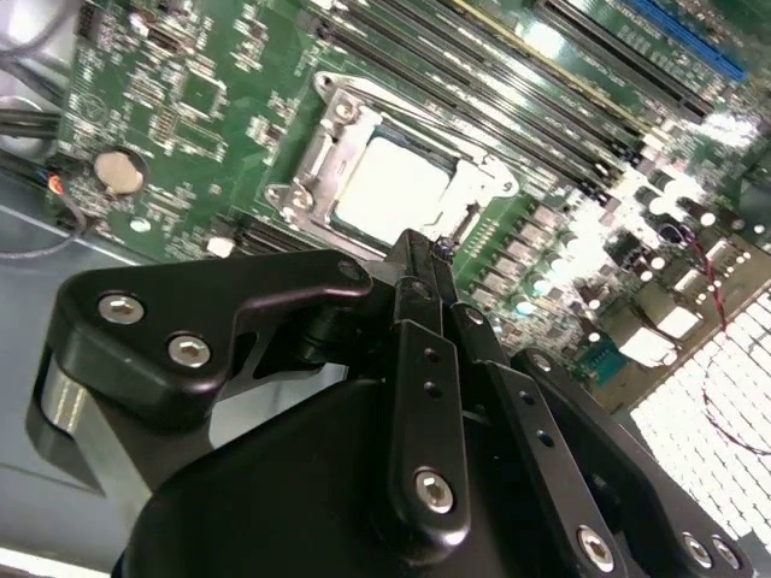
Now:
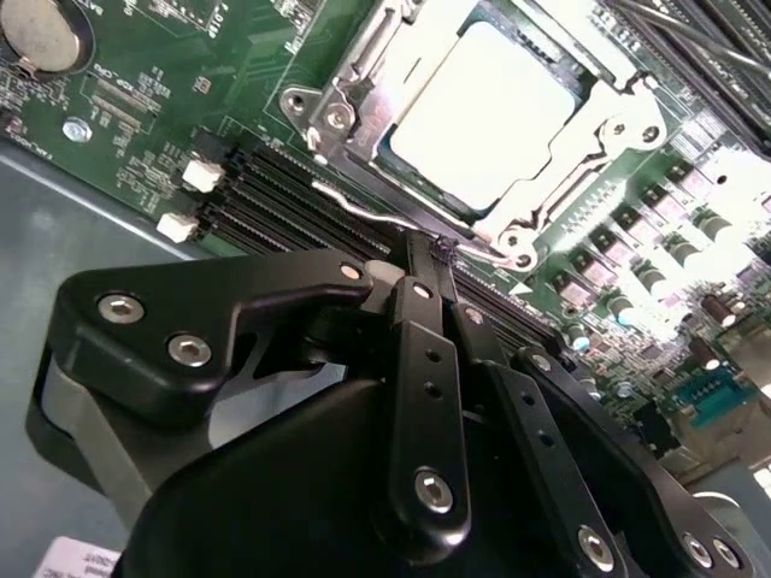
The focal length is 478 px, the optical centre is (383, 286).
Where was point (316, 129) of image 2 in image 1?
[289, 208]
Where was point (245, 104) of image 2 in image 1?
[242, 197]
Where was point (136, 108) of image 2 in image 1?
[175, 207]
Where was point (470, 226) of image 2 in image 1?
hidden
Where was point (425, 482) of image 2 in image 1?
on the gripper
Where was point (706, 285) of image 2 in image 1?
[579, 281]
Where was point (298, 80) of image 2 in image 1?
[274, 179]
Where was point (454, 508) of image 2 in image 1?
on the gripper
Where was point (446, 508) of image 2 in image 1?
on the gripper
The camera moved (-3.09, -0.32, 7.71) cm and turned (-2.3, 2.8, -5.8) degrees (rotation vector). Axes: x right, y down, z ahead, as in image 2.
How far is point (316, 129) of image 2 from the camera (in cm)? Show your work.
In image 1: (289, 208)
Lens distortion: small
With the camera's turn undone = (289, 208) rotated by (2.3, -2.8, 5.8) degrees = (273, 177)
Shift in y = 177 - 129 = 48 px
Pixels from centre = 177 - 286 = -109 px
Depth = (focal length * move down - pixels from centre * move ahead) / shift = (478 * (-0.32) - (-109) * 7.71) / 48 = (-152.96 - (-840.39)) / 48 = 687.43 / 48 = 14.3 cm
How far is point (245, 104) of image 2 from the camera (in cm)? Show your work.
In image 1: (242, 197)
Lens distortion: small
With the camera's turn undone = (242, 197) rotated by (2.3, -2.8, 5.8) degrees = (226, 160)
Shift in y = 160 - 104 = 56 px
Pixels from centre = 160 - 286 = -126 px
Depth = (focal length * move down - pixels from centre * move ahead) / shift = (478 * (-0.32) - (-126) * 7.71) / 56 = (-152.96 - (-971.46)) / 56 = 818.5 / 56 = 14.6 cm
